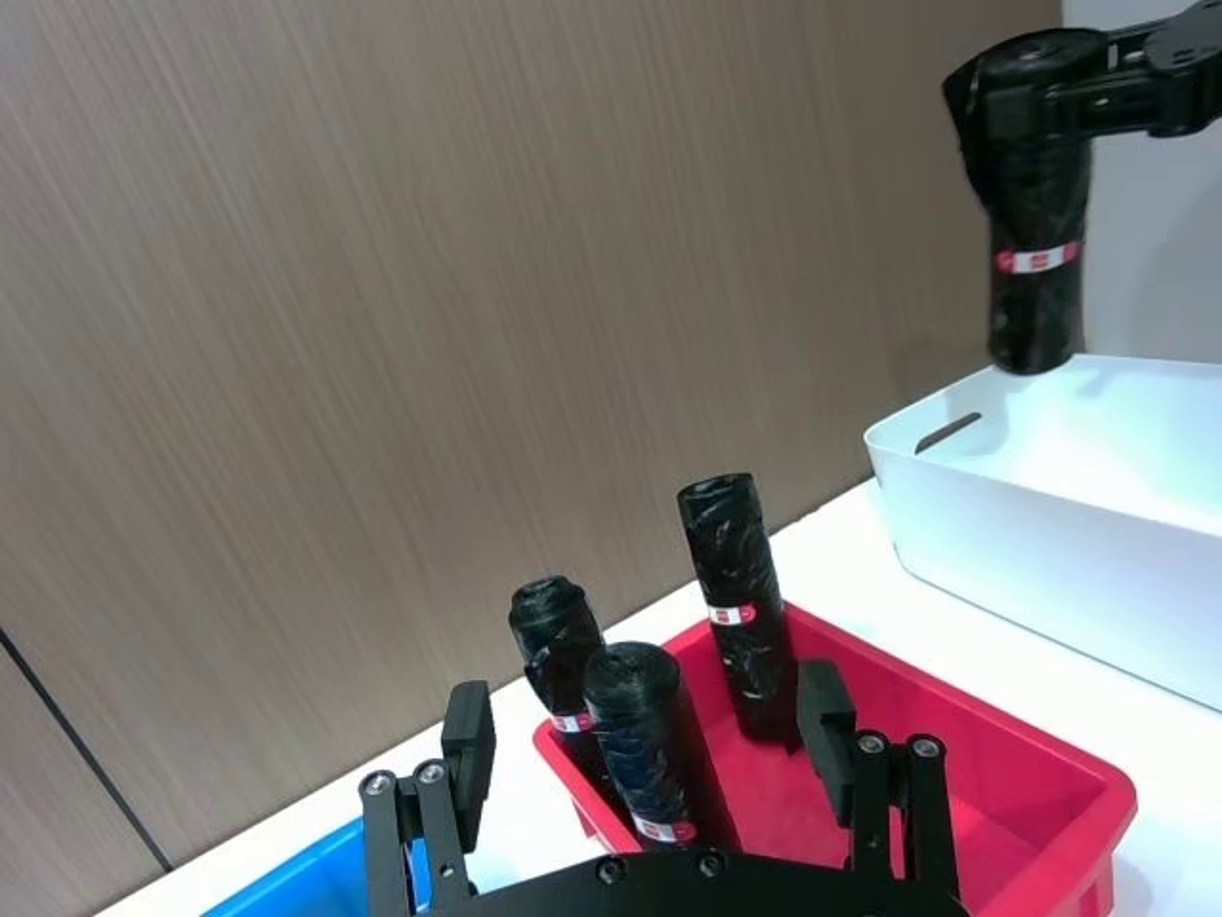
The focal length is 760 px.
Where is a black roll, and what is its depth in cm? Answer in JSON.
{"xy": [655, 753], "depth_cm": 29.6}
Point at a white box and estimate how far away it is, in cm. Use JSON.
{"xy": [1066, 511], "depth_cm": 41.4}
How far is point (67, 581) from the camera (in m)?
0.458
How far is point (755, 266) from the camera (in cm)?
64.0
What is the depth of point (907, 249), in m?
0.713
